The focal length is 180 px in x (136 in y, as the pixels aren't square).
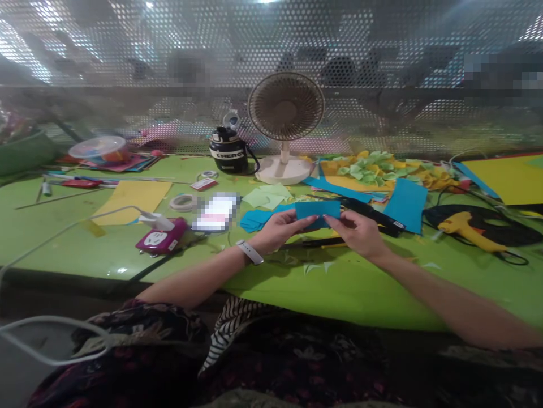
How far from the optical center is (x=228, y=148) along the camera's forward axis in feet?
1.79

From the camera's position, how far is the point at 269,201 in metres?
0.49

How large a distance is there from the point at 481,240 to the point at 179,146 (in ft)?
3.33

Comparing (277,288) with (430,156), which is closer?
(277,288)

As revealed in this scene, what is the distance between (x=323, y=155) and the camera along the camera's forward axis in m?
0.66

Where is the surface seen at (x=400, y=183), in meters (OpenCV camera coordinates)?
(0.357, -0.074, 0.474)

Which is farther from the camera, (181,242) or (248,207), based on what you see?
(248,207)

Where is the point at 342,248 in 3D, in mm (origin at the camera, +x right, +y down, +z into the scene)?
(148, 121, 359)

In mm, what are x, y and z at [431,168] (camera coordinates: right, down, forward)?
(529, -155, 562)

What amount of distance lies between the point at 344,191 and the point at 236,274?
40.5 centimetres

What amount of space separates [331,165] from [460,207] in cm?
38.0

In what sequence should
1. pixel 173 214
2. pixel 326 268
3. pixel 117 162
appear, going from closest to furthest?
1. pixel 326 268
2. pixel 173 214
3. pixel 117 162

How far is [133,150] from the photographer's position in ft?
2.50

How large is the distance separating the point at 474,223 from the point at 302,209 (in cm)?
44.5

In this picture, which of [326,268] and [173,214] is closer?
[326,268]

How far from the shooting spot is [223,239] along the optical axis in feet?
1.30

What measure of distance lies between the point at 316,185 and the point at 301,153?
0.23 m

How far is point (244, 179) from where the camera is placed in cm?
59.0

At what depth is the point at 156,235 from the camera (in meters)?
0.37

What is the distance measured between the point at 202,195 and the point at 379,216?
1.472 ft

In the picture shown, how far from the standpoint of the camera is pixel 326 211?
0.31 metres

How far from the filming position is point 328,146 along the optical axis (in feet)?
2.38

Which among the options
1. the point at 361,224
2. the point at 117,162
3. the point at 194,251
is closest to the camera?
the point at 361,224
